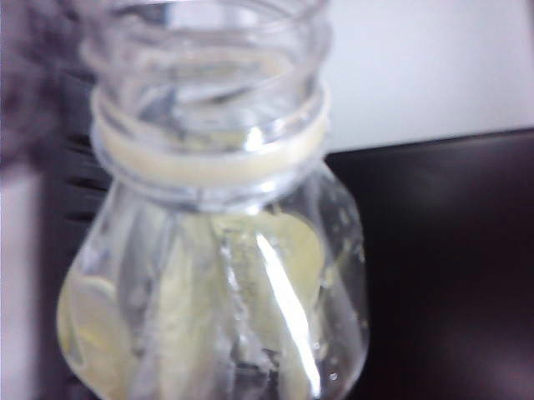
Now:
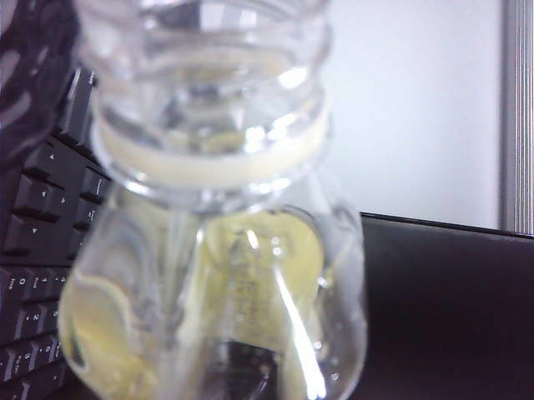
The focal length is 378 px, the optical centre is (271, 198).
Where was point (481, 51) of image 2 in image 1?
out of view
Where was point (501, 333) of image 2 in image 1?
out of view
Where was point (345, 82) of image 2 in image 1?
[355, 25]
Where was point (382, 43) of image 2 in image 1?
out of view
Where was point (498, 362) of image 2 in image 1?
out of view
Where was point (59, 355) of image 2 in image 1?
hidden
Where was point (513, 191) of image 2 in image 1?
out of view
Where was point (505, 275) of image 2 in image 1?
out of view
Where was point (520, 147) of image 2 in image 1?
out of view
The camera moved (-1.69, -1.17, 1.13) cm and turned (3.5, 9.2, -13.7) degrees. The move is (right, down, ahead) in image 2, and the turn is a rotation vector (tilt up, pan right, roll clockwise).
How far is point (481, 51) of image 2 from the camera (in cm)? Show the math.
Match in image 1: out of view, so can't triangulate
Depth by eye ≈ 36.0 cm
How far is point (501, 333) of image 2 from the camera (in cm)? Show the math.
Match in image 1: out of view, so can't triangulate
Depth by eye ≈ 20.2 cm
